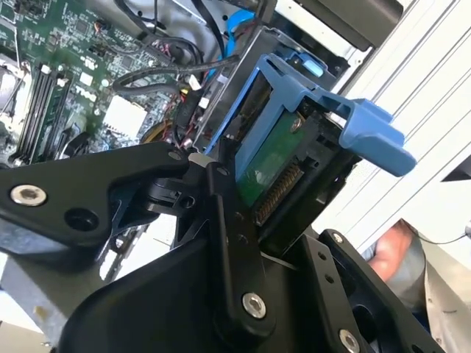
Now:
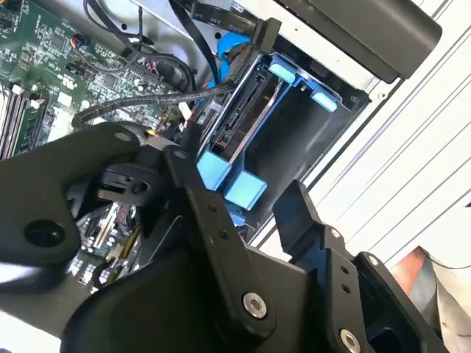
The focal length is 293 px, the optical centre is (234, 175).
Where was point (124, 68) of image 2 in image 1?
[139, 50]
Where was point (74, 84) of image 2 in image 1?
[95, 65]
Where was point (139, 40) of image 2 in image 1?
[154, 24]
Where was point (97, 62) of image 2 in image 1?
[116, 45]
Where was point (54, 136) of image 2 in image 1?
[75, 114]
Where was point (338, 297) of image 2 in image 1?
on the gripper
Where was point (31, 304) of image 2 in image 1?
on the gripper
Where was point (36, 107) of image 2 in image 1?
[62, 85]
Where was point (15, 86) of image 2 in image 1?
[44, 66]
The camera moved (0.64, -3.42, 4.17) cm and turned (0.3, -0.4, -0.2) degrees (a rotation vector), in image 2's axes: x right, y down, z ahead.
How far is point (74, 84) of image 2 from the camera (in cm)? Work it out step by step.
Match in image 1: (95, 65)
Lens distortion: small
With the camera's turn undone = (95, 65) rotated by (-0.3, 0.4, 0.2) degrees = (98, 67)
Disparity in x = 98 - 74 = 24 px
Pixels from centre = 98 - 234 = -136 px
Depth = (focal length * move right - pixels from centre * move ahead) / disparity = (293 * 0.64 - (-136) * 4.17) / 24 = (187.52 - (-567.12)) / 24 = 754.64 / 24 = 31.4 cm
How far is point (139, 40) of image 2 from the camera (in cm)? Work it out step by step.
Match in image 1: (154, 24)
Lens distortion: small
With the camera's turn undone = (154, 24) rotated by (-0.3, 0.4, 0.2) degrees = (157, 26)
Disparity in x = 157 - 139 = 18 px
Pixels from centre = 157 - 234 = -77 px
Depth = (focal length * move right - pixels from centre * move ahead) / disparity = (293 * 0.64 - (-77) * 4.17) / 18 = (187.52 - (-321.09)) / 18 = 508.61 / 18 = 28.3 cm
